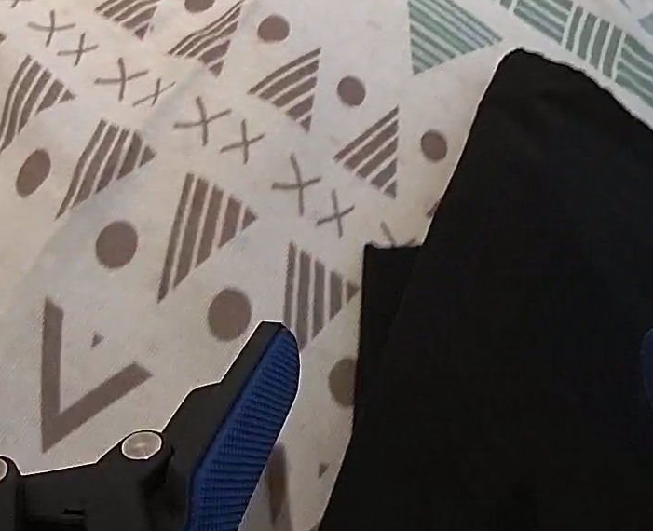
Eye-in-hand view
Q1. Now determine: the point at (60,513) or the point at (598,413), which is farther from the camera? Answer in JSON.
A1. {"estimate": "point at (598,413)"}

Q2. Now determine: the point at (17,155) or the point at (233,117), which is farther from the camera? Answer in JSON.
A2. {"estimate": "point at (233,117)"}

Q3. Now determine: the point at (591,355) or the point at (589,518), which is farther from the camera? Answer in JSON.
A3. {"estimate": "point at (591,355)"}

